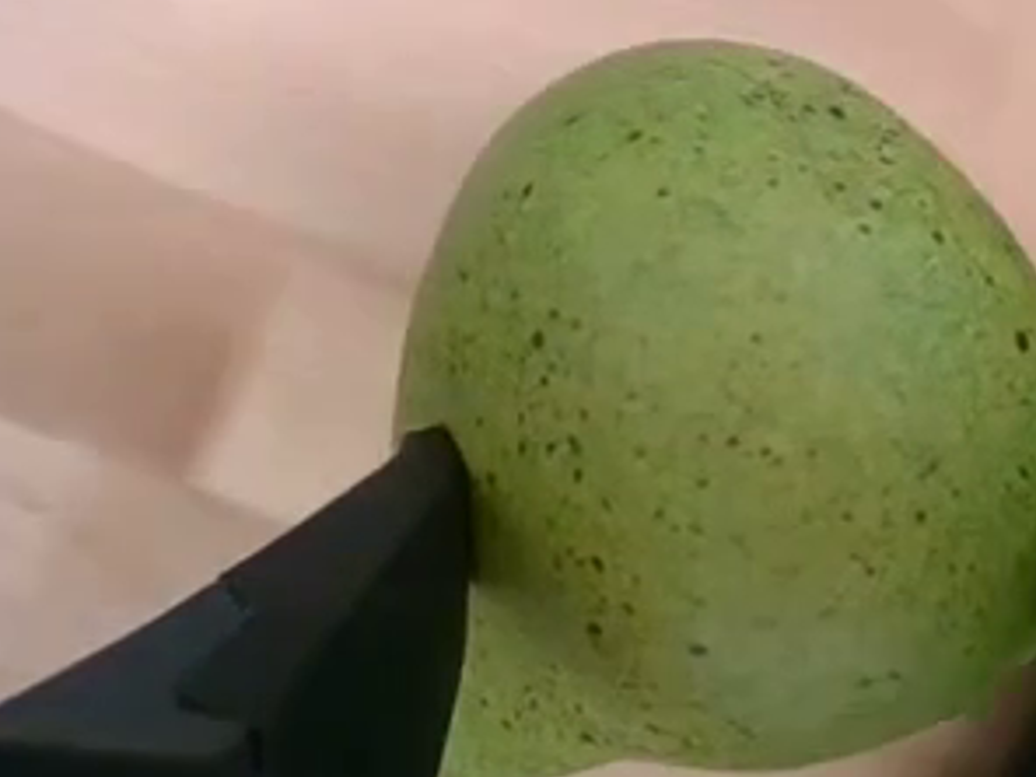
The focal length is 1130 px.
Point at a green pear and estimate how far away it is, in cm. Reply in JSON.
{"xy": [743, 414], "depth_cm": 8.9}
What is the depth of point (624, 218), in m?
0.093
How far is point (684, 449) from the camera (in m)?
0.089
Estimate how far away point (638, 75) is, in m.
0.105
